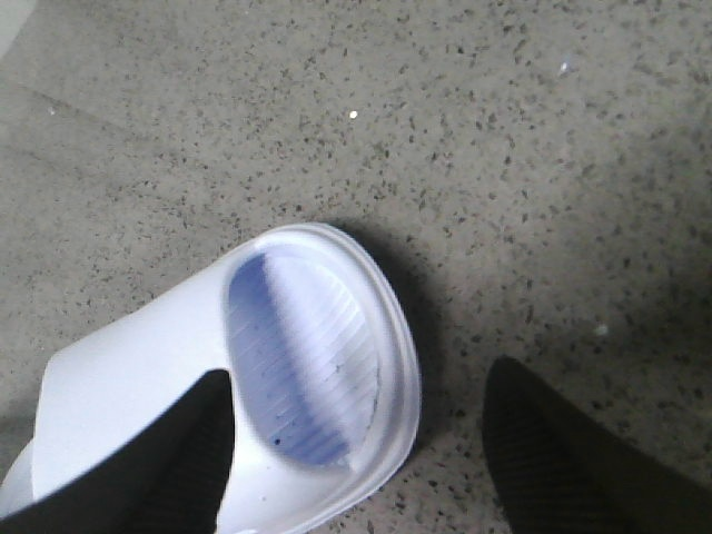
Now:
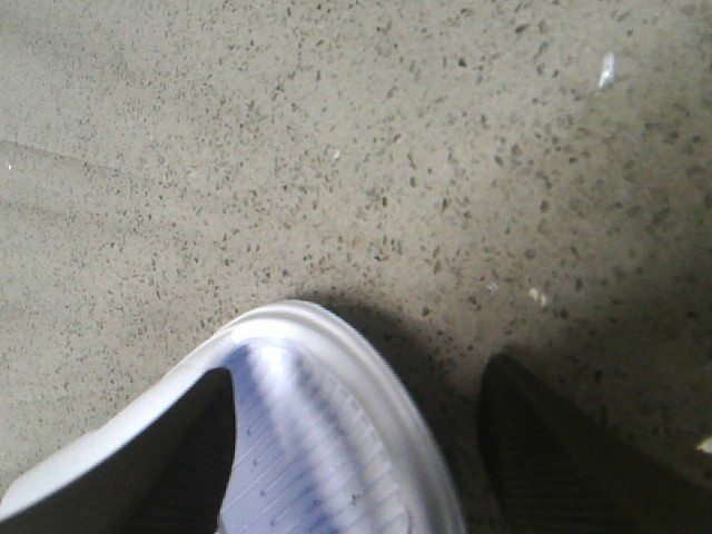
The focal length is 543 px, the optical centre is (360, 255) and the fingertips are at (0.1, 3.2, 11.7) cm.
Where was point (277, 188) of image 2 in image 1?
[300, 140]
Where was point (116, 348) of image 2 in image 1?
[140, 269]
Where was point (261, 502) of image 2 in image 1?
[258, 357]
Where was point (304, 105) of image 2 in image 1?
[330, 74]
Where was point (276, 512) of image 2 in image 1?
[267, 367]
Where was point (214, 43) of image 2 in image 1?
[259, 19]
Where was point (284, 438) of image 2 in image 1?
[284, 320]
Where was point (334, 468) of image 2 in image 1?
[325, 347]
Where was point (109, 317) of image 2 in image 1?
[137, 243]
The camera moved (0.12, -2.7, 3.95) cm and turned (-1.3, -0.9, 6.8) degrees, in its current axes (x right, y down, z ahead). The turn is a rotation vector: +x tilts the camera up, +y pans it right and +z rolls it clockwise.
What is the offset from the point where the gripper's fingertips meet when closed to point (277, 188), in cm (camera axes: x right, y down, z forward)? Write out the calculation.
Same point in image 1: (300, 140)
Lens distortion: small
Without the rotation = (300, 140) rotated by (1.3, 0.9, -6.8) degrees = (294, 135)
Disparity in y = 135 - 188 = -53 px
Pixels from centre = 135 - 255 = -120 px
Depth = (focal length · move down - pixels from centre · move ahead) / disparity = (543 · (-2.7) - (-120) · 3.95) / (-53) = (-1466.1 - (-474)) / (-53) = -992.1 / (-53) = 18.7 cm
Right of the camera = (x - centre x) · depth / focal length = (277 - 360) · 18.7 / 543 = -2.9 cm
Down from the camera = (y - centre y) · depth / focal length = (188 - 255) · 18.7 / 543 = -2.3 cm
From the fingertips = (right, down, depth) - fingertips = (-2.9, -2.3, 18.7) - (0.1, 3.2, 11.7) = (-3.0, -5.5, 7.0) cm
Would the fingertips close on that exact spot? no
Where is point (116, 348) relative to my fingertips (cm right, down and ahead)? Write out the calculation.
Same point in image 1: (140, 269)
Lens distortion: small
Without the rotation = (140, 269) rotated by (1.3, 0.9, -6.8) degrees = (152, 282)
Disparity in y = 282 - 348 = -66 px
Pixels from centre = 282 - 255 = 27 px
Depth = (focal length · move down - pixels from centre · move ahead) / disparity = (543 · (-2.7) - 27 · 3.95) / (-66) = (-1466.1 - 106.65) / (-66) = -1572.75 / (-66) = 23.8 cm
Right of the camera = (x - centre x) · depth / focal length = (116 - 360) · 23.8 / 543 = -10.7 cm
Down from the camera = (y - centre y) · depth / focal length = (348 - 255) · 23.8 / 543 = 4.1 cm
From the fingertips = (right, down, depth) - fingertips = (-10.7, 4.1, 23.8) - (0.1, 3.2, 11.7) = (-10.8, 0.9, 12.1) cm
Would the fingertips close on that exact spot? no
